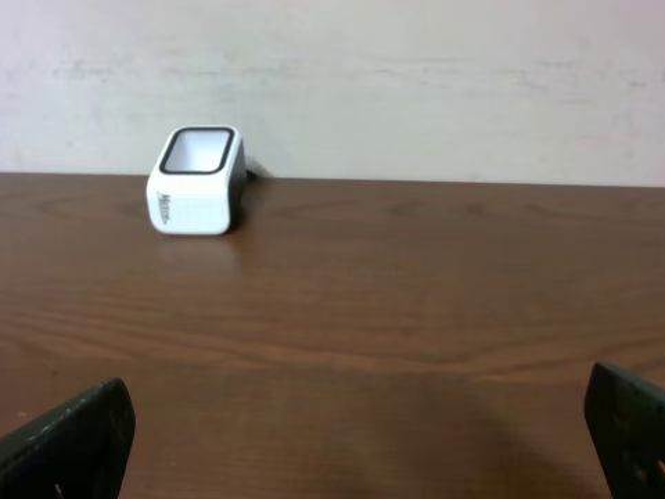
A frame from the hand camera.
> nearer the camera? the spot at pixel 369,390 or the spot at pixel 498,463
spot at pixel 498,463
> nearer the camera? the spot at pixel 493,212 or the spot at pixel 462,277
spot at pixel 462,277
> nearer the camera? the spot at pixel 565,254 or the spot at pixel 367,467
spot at pixel 367,467
